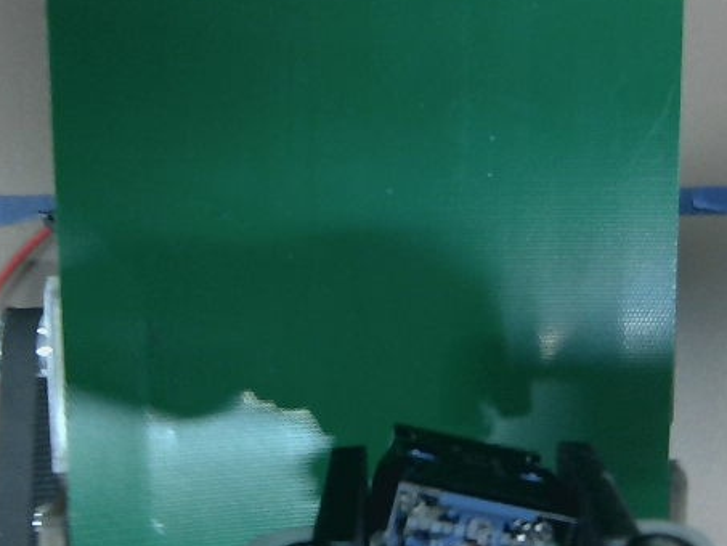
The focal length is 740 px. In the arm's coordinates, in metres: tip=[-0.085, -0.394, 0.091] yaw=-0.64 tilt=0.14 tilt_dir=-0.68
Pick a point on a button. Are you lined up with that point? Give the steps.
Button: at (471, 543)
Going straight down, the gripper lands at: (459, 489)
Gap right in the picture ≈ -0.003 m
Gap up in the picture ≈ 0.001 m
Picture right, in the arm's axes = (cos(yaw), sin(yaw)) = (cos(-0.64), sin(-0.64)) = (0.802, -0.597)
Picture up, in the arm's axes = (-sin(yaw), cos(yaw)) = (0.597, 0.802)
Move = gap right × picture right + gap up × picture up = -0.003 × (0.802, -0.597) + 0.001 × (0.597, 0.802) = (-0.002, 0.003) m
Goal = tip + move = (-0.085, -0.394) + (-0.002, 0.003) = (-0.087, -0.391) m
Distance to move = √((-0.002)² + 0.003²) = 0.004 m
Lined up (within 0.02 m)? 0.004 < 0.02, so yes
